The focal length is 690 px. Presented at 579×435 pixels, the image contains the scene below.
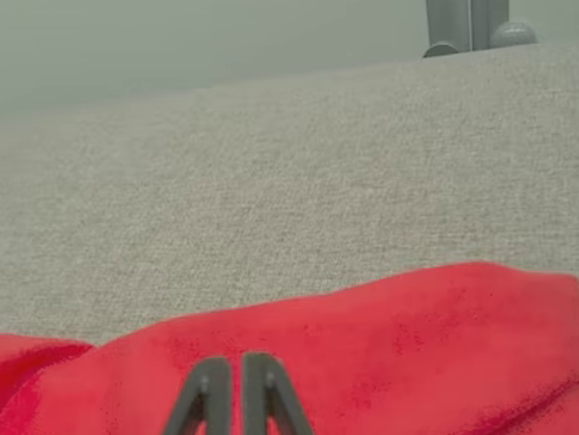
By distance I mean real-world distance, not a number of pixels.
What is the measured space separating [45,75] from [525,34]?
1.680 feet

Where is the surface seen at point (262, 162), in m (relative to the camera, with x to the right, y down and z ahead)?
(-0.013, -0.025, 0.330)

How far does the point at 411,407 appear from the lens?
146mm

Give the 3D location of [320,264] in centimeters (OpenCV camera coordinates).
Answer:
(1.1, 1.8, 25.6)

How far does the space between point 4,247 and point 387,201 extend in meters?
0.180

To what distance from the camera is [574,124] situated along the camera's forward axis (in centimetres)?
30.2

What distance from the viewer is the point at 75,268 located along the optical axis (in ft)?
0.956

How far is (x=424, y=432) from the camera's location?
14.0 cm

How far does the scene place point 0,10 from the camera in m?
0.768

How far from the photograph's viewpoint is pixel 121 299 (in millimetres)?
266

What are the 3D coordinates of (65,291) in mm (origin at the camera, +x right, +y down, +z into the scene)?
(-94, 30, 279)

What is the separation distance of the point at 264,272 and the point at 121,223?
87mm

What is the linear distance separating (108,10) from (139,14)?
3.5cm

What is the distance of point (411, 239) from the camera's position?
259mm

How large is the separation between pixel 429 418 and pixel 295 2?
0.615 meters

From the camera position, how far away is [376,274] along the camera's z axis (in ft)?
0.809

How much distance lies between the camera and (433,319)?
16.4cm
